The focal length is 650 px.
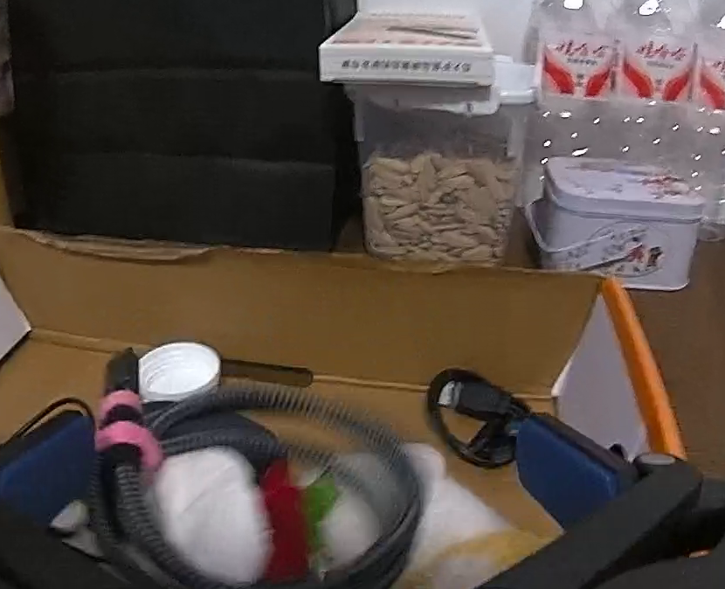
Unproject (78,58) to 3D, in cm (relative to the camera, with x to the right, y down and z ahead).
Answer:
(-20.5, -17.1, 41.8)

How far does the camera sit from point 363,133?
0.40m

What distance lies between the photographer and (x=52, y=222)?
0.48m

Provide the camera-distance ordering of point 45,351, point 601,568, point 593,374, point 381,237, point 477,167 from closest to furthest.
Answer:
point 601,568 < point 593,374 < point 45,351 < point 477,167 < point 381,237

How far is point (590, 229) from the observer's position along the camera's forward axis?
0.39 m

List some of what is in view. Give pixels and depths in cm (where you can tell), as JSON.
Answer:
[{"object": "white plush", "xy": [211, 516], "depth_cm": 15.1}, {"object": "coiled grey cable", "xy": [211, 407]}, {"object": "pink tie", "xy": [124, 430]}, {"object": "black cable", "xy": [473, 412]}]

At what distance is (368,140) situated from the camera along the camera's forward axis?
1.316 ft

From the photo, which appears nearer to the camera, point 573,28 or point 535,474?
point 535,474

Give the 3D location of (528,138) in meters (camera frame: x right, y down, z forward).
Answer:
(0.123, -0.112, 0.455)

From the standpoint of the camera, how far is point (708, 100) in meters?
0.42

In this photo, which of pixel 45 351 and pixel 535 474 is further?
pixel 45 351

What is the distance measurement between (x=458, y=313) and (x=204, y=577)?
0.588ft

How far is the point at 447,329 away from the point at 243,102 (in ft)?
0.71

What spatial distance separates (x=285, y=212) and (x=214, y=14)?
0.467 ft

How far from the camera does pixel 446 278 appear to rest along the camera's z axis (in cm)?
28.2

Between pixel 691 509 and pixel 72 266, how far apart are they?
0.31 metres

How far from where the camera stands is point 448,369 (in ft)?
0.98

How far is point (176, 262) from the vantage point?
0.985 feet
